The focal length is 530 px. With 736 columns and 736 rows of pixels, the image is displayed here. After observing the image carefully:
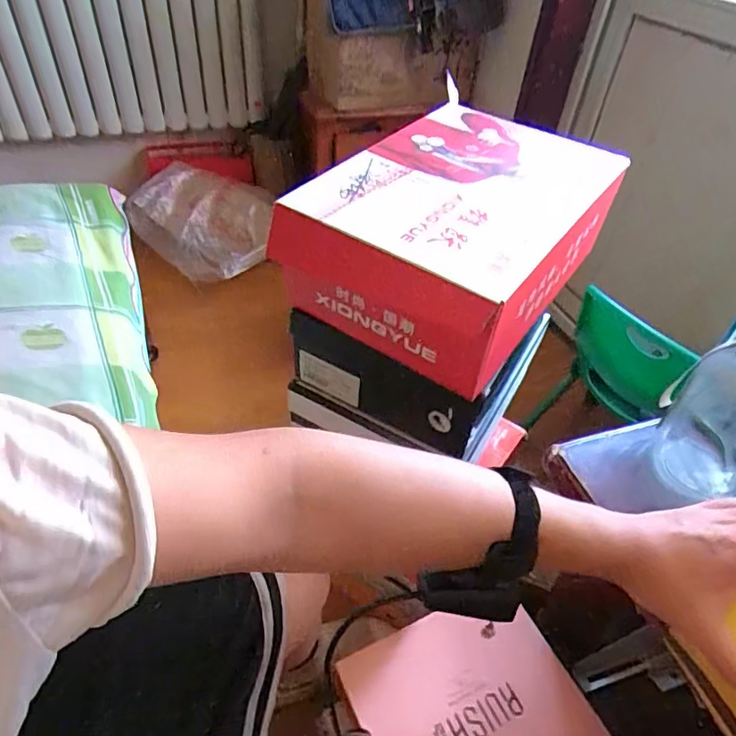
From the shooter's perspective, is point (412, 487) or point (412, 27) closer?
point (412, 487)

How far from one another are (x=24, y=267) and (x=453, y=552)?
3.189 ft

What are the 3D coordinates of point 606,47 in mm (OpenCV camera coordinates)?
(635, -853, 1420)

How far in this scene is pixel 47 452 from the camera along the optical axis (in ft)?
0.741

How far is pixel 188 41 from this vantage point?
4.771 feet

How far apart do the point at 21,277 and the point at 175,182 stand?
2.801ft

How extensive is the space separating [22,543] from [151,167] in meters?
1.920

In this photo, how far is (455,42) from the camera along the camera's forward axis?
5.382ft

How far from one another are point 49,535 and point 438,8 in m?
1.675

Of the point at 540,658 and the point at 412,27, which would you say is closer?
the point at 540,658

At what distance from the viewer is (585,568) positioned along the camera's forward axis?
1.275 ft

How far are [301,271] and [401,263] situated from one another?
0.402 feet

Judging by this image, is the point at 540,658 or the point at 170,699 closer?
the point at 170,699

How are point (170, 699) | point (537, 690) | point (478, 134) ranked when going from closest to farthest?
point (170, 699)
point (478, 134)
point (537, 690)

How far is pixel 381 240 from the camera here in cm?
44.3

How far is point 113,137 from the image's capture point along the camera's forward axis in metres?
1.652

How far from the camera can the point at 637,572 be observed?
1.232 ft

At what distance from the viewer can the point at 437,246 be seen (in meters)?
0.452

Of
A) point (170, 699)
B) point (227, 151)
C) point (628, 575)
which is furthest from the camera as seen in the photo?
point (227, 151)

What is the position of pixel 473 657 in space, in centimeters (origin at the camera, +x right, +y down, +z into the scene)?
(15.2, 41.7, 77.0)

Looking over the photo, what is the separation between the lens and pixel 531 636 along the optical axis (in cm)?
79.1

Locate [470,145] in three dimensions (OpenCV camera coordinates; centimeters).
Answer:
(11.4, -24.9, 59.6)

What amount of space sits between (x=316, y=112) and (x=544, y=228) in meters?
1.338
